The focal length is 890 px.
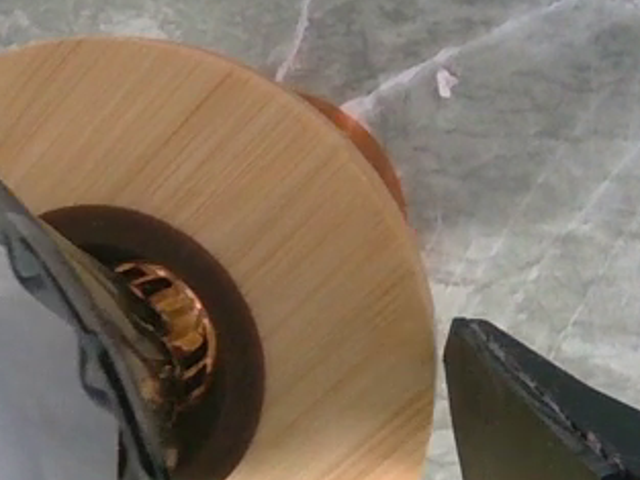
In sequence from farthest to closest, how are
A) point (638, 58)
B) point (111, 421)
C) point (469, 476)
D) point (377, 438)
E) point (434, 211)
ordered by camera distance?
point (434, 211)
point (638, 58)
point (377, 438)
point (469, 476)
point (111, 421)

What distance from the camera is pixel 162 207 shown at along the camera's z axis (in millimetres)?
154

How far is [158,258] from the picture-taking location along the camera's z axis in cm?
15.6

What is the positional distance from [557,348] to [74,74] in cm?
19.4

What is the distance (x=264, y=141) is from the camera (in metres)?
0.150

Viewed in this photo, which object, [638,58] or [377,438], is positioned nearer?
[377,438]

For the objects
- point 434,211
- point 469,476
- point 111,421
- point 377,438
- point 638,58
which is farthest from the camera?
point 434,211

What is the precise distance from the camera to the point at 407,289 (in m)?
0.152

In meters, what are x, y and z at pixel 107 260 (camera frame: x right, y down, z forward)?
(-0.039, 0.004, 0.160)

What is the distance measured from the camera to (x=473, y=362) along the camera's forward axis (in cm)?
13.2

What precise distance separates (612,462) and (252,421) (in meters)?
0.085

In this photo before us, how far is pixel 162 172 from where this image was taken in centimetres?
15.3

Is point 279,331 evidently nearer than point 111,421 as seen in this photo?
No

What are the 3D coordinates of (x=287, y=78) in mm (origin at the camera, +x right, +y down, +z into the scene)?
(-11, -53, 288)

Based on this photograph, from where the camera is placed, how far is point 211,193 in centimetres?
15.3

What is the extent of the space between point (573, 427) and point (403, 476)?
6.9 cm

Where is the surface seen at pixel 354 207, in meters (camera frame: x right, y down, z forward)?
(0.006, -0.006, 0.150)

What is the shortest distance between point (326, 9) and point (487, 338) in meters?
0.174

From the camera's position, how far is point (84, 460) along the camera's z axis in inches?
3.46

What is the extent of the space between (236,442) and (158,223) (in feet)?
0.138

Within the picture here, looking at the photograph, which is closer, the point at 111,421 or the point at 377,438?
the point at 111,421

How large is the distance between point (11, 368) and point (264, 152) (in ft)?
0.238

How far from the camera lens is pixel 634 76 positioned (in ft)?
0.886
